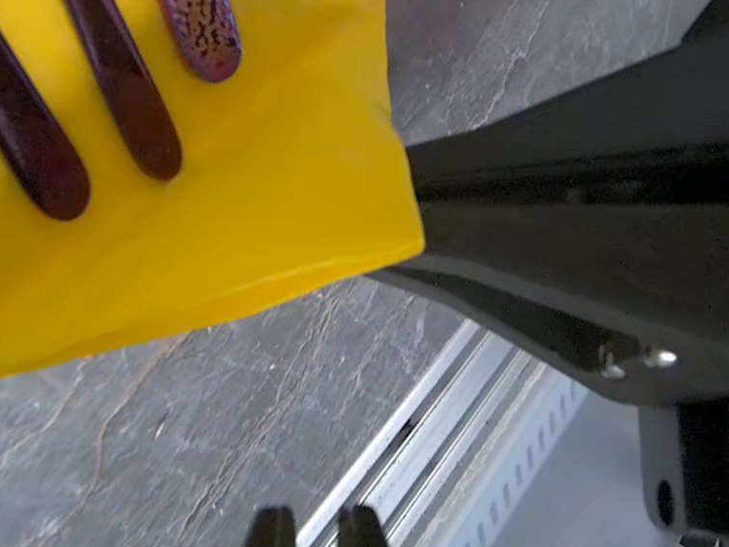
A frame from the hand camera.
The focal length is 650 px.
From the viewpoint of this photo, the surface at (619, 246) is 9.9 cm away.
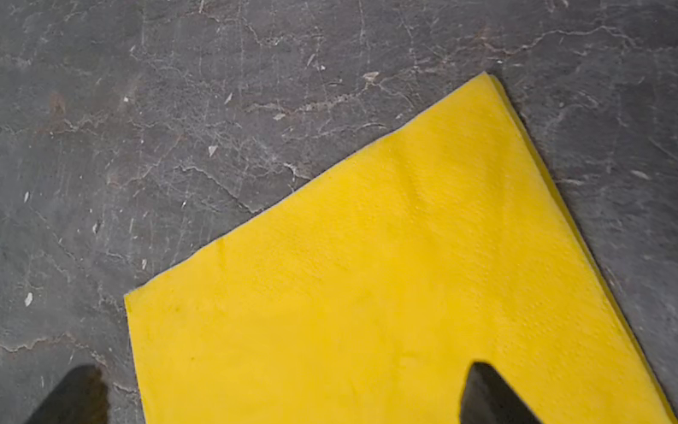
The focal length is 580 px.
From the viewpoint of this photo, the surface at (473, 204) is 20.3 cm away.
